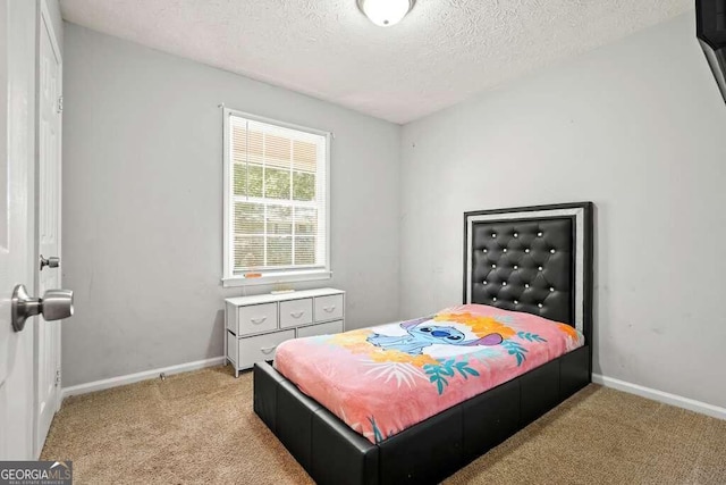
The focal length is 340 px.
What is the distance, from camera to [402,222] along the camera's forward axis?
4133 mm

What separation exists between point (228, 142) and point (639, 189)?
316 cm

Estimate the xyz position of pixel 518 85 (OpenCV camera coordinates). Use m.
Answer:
(1.38, -1.39, 2.99)

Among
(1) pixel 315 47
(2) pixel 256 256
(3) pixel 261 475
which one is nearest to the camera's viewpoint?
(3) pixel 261 475

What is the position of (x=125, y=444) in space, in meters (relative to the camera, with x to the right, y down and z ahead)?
(-1.25, 1.06, 1.77)

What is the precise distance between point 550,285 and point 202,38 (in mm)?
3201

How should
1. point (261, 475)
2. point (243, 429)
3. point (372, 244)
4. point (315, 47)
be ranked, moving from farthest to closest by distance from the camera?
point (372, 244), point (315, 47), point (243, 429), point (261, 475)

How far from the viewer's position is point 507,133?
3072 millimetres

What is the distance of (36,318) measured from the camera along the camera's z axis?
1449mm

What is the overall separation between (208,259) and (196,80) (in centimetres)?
148

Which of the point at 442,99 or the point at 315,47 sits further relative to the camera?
the point at 442,99

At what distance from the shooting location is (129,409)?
212 cm

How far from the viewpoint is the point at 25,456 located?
2.57 ft

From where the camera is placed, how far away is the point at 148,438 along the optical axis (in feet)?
5.97

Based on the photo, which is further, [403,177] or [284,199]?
[403,177]

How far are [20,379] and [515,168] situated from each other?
10.6ft

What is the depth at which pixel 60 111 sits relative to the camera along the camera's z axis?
6.96 ft

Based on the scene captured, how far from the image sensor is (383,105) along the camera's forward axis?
3564 millimetres

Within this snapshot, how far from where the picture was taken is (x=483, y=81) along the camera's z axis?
119 inches

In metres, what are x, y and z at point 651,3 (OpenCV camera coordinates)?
(1.76, -1.45, 2.05)

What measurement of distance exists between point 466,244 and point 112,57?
128 inches

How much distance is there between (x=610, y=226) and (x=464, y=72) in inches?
66.4
